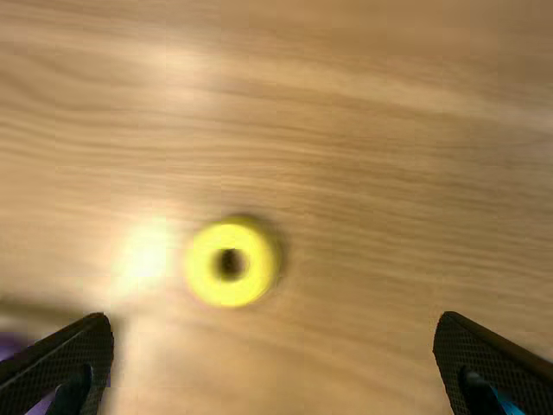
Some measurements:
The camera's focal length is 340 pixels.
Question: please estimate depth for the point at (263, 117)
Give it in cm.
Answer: 19.0 cm

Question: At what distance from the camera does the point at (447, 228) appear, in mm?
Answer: 184 mm

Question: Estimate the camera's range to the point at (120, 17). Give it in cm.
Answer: 19.5 cm

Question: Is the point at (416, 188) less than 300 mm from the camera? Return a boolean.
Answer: true

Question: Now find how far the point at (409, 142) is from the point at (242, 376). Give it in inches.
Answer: 6.5 in

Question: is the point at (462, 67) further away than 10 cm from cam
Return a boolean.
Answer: true

